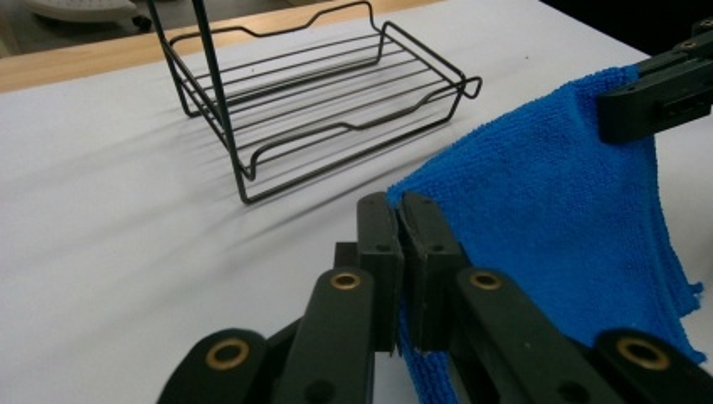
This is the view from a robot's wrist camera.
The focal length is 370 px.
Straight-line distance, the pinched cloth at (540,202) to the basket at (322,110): 213 mm.
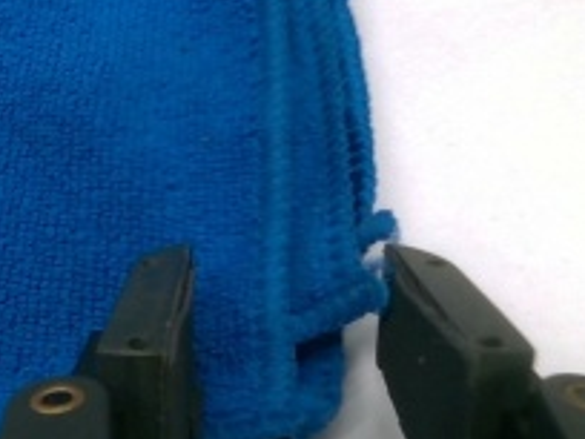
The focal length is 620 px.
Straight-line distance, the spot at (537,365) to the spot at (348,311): 47 mm.
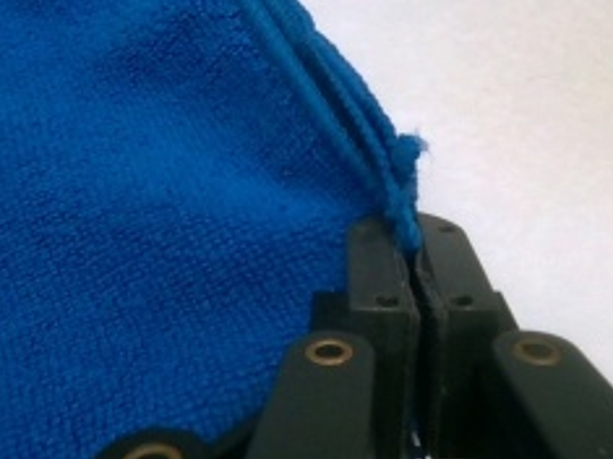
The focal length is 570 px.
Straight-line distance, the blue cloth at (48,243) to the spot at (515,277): 121 mm.
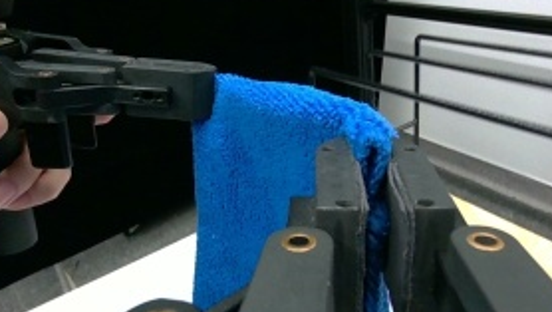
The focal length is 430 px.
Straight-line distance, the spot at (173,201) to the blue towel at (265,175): 1568 mm.
